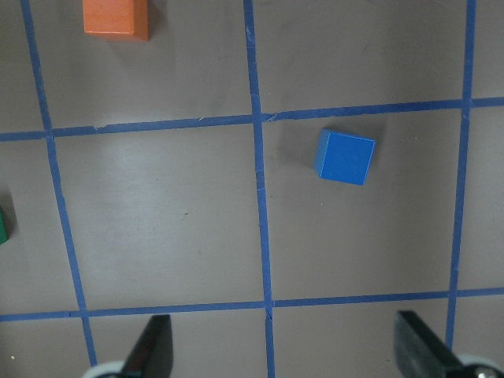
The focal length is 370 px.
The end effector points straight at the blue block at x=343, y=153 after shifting 80mm right and 69mm up.
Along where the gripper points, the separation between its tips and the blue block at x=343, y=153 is 227mm.
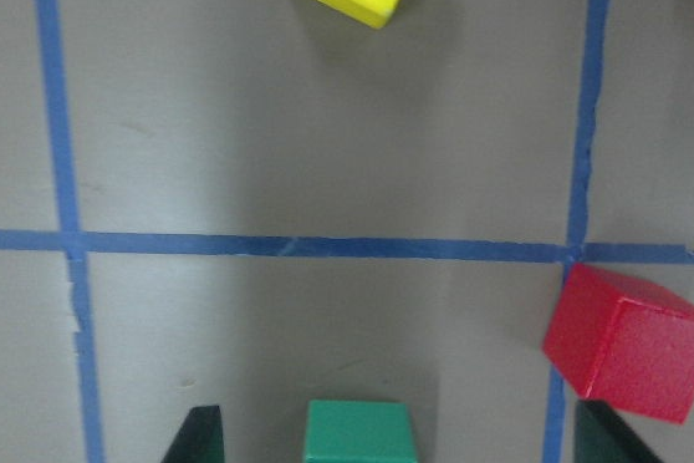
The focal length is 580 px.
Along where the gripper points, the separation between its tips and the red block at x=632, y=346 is 76mm.
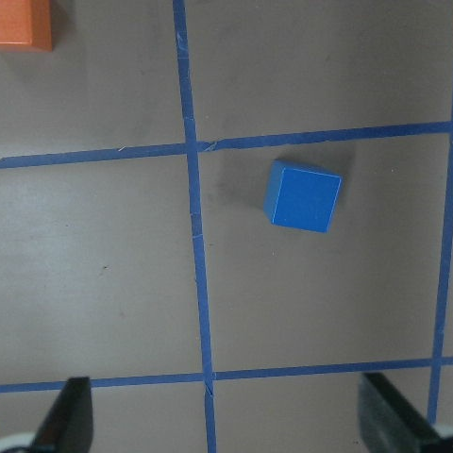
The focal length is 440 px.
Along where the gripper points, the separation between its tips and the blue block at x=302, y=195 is 205mm.
